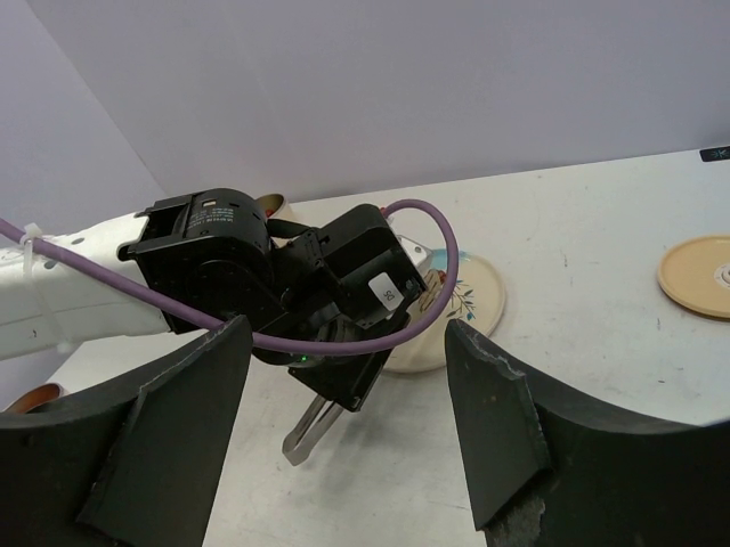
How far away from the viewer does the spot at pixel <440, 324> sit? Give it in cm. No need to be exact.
~53 cm
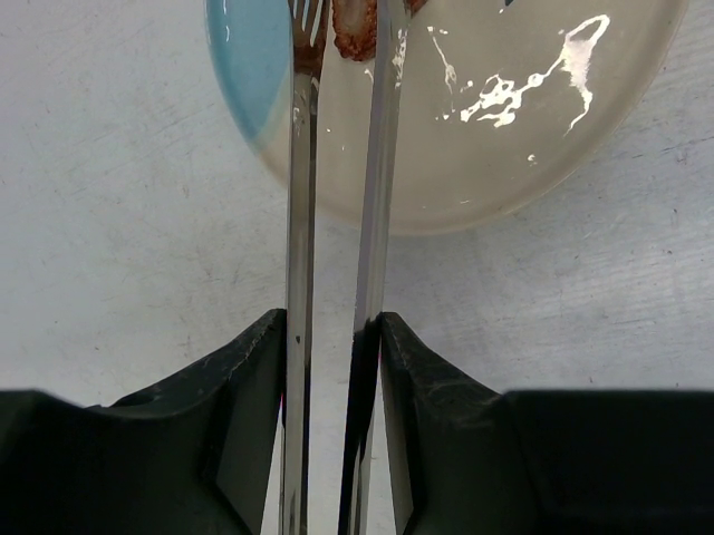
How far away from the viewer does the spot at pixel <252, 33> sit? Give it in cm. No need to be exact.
~22 cm
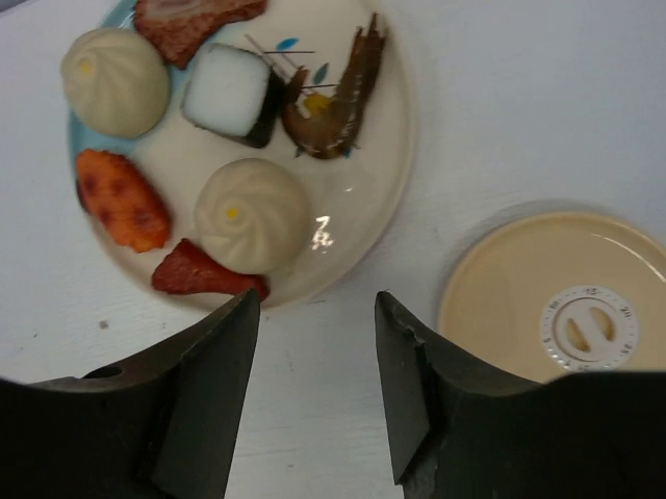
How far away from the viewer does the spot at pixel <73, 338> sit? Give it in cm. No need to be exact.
~27 cm
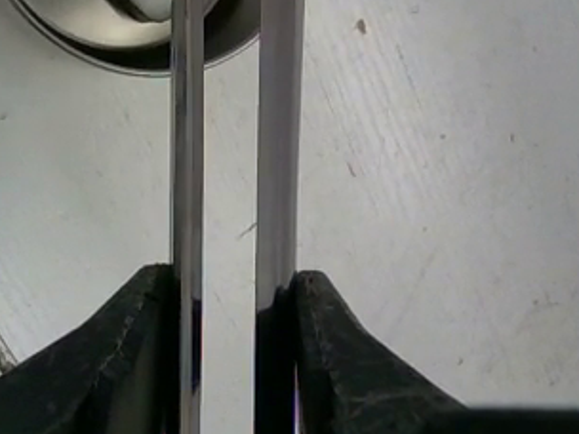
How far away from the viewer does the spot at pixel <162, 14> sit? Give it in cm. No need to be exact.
~28 cm
